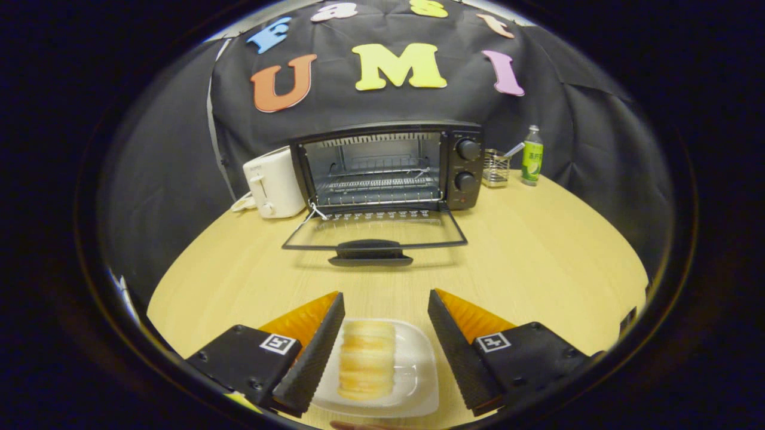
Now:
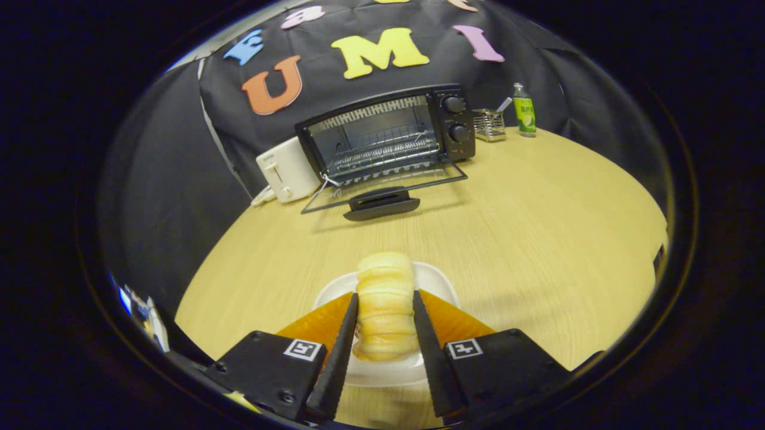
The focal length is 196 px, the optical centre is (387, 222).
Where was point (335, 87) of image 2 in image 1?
[343, 97]
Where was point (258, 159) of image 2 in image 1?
[245, 166]
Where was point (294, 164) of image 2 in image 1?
[281, 180]
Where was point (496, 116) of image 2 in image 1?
[503, 160]
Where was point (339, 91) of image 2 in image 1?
[346, 102]
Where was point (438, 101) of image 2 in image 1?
[453, 143]
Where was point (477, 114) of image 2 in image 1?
[484, 156]
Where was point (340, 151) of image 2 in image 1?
[334, 173]
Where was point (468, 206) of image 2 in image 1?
[460, 269]
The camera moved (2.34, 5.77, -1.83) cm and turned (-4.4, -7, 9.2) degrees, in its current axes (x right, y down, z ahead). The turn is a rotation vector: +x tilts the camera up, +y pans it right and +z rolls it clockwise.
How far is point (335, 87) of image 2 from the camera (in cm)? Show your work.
In image 1: (343, 97)
Lens distortion: too large to triangulate
Estimated depth ≈ 56.2 cm
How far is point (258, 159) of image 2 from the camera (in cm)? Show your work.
In image 1: (245, 166)
Lens distortion: too large to triangulate
Estimated depth ≈ 37.6 cm
